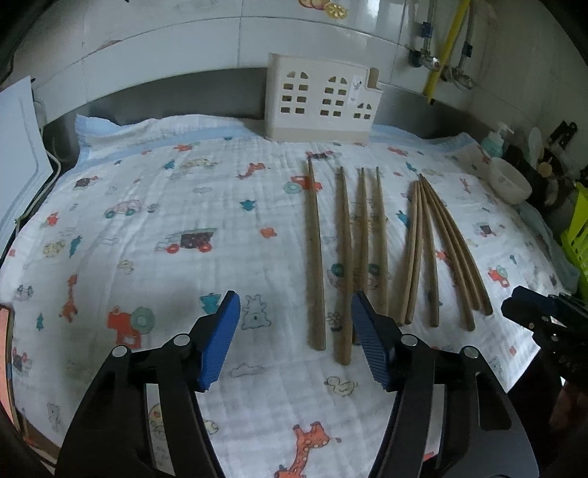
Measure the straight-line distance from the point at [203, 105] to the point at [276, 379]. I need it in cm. approx 42.7 cm
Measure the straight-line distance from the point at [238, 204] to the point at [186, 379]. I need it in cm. approx 18.4 cm
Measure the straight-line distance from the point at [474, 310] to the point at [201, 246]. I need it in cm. approx 26.3 cm
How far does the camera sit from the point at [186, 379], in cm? The point at [186, 379] sits about 5.8 cm away.
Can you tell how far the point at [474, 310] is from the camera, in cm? Around 16.1 cm.
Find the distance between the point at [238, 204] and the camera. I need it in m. I'd say 0.223 m.
